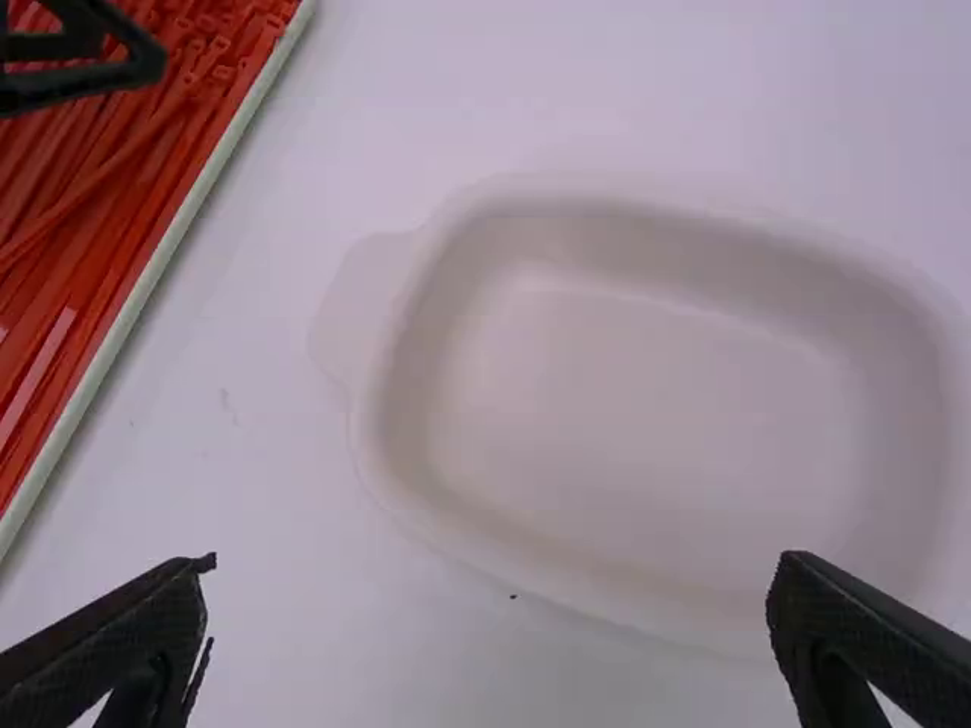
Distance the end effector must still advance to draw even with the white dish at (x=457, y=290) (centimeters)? 16 cm
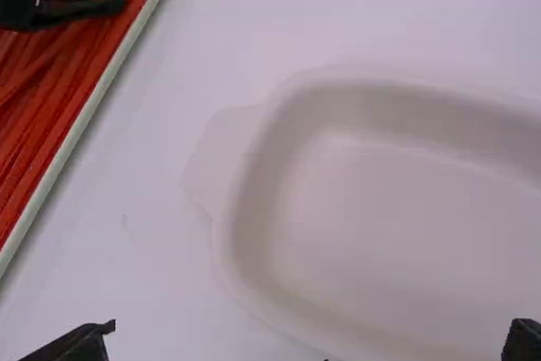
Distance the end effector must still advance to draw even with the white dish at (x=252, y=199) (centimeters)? 13 cm
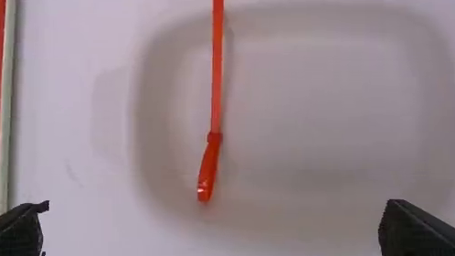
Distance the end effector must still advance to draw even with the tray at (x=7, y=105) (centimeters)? 18 cm
